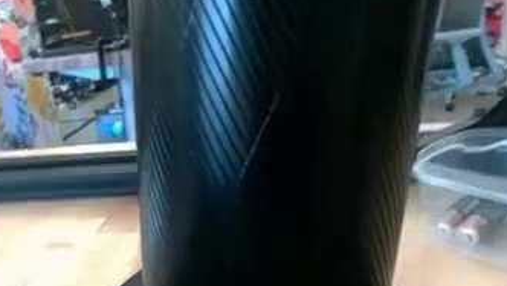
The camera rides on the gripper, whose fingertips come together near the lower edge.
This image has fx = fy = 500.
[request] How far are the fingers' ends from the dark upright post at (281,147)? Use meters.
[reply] Roughly 0.056 meters.
